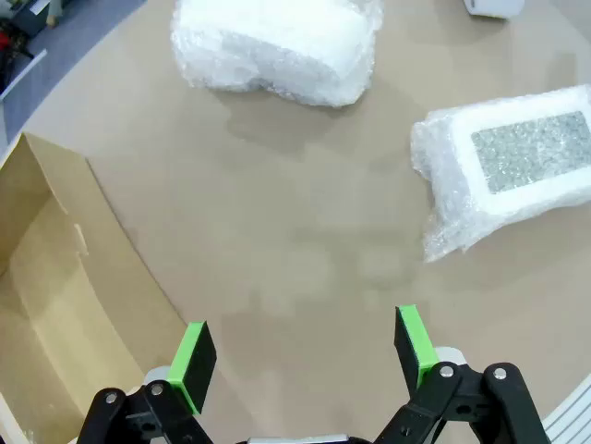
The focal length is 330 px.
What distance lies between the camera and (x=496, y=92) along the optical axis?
9.37 inches

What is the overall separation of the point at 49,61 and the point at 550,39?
2.458 meters

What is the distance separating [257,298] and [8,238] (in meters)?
0.293

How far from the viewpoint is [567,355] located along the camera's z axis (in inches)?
8.10

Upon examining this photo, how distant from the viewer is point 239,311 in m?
0.253

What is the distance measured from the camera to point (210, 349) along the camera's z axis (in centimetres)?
13.7

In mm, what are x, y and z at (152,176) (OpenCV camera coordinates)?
(-129, -45, 277)

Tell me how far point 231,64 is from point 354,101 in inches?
3.63

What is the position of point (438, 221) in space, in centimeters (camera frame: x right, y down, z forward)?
(9.3, -0.4, 21.2)

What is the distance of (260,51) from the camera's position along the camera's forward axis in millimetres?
197

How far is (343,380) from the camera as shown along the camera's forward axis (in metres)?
0.235

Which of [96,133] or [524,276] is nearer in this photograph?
[524,276]

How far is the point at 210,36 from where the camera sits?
19.5cm

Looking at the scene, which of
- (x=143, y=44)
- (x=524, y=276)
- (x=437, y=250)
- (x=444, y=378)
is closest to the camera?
(x=444, y=378)

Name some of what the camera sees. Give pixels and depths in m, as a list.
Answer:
- open brown cardboard box (55,297): 0.281 m

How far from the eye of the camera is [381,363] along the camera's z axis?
0.763 ft

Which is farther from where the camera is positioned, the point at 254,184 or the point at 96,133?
the point at 96,133

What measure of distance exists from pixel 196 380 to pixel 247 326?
0.138 metres
